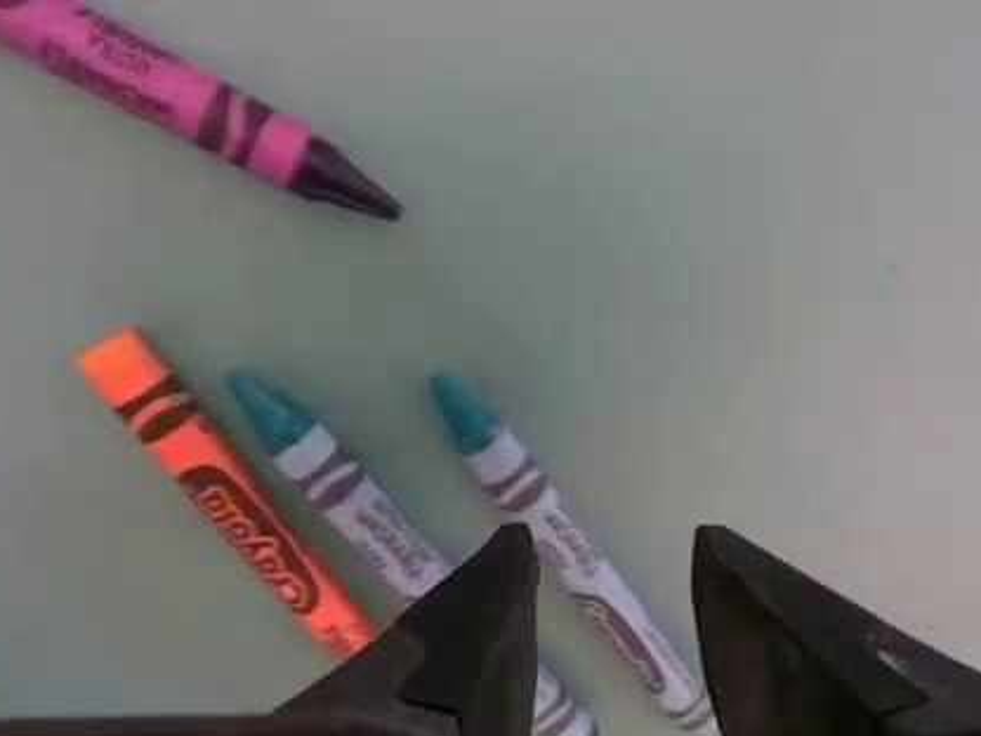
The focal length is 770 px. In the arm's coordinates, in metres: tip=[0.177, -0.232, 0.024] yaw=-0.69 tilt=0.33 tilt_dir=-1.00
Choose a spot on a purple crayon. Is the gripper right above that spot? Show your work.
Purple crayon: at (142, 79)
Spot straight below the gripper: (593, 534)
Gap right in the image ~ -0.051 m
Gap up in the image ~ 0.065 m
Image right, in the arm's axes = (cos(yaw), sin(yaw)) = (cos(-0.69), sin(-0.69)) = (0.771, -0.637)
Image up, in the arm's axes = (-sin(yaw), cos(yaw)) = (0.637, 0.771)
Move = gap right * image right + gap up * image up = -0.051 * (0.771, -0.637) + 0.065 * (0.637, 0.771) = (0.002, 0.083) m
New position = tip + move = (0.177, -0.232) + (0.002, 0.083) = (0.179, -0.149) m
Distance to move = sqrt(0.002**2 + 0.083**2) = 0.083 m
Lined up (within 0.02 m)? 0.083 >= 0.02, so no
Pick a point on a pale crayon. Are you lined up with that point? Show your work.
Pale crayon: at (519, 487)
Spot straight below the gripper: (593, 534)
Gap right in the image ~ -0.010 m
Gap up in the image ~ 0.010 m
Image right, in the arm's axes = (cos(yaw), sin(yaw)) = (cos(-0.69), sin(-0.69)) = (0.771, -0.637)
Image up, in the arm's axes = (-sin(yaw), cos(yaw)) = (0.637, 0.771)
Move = gap right * image right + gap up * image up = -0.010 * (0.771, -0.637) + 0.010 * (0.637, 0.771) = (-0.001, 0.014) m
New position = tip + move = (0.177, -0.232) + (-0.001, 0.014) = (0.176, -0.218) m
Distance to move = sqrt((-0.001)**2 + 0.014**2) = 0.014 m
Lined up (within 0.02 m)? 0.014 < 0.02, so yes
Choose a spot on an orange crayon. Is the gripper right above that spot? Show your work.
Orange crayon: at (142, 390)
Spot straight below the gripper: (593, 534)
Gap right in the image ~ -0.058 m
Gap up in the image ~ 0.029 m
Image right, in the arm's axes = (cos(yaw), sin(yaw)) = (cos(-0.69), sin(-0.69)) = (0.771, -0.637)
Image up, in the arm's axes = (-sin(yaw), cos(yaw)) = (0.637, 0.771)
Move = gap right * image right + gap up * image up = -0.058 * (0.771, -0.637) + 0.029 * (0.637, 0.771) = (-0.026, 0.059) m
New position = tip + move = (0.177, -0.232) + (-0.026, 0.059) = (0.151, -0.173) m
Distance to move = sqrt((-0.026)**2 + 0.059**2) = 0.064 m
Lined up (within 0.02 m)? 0.064 >= 0.02, so no
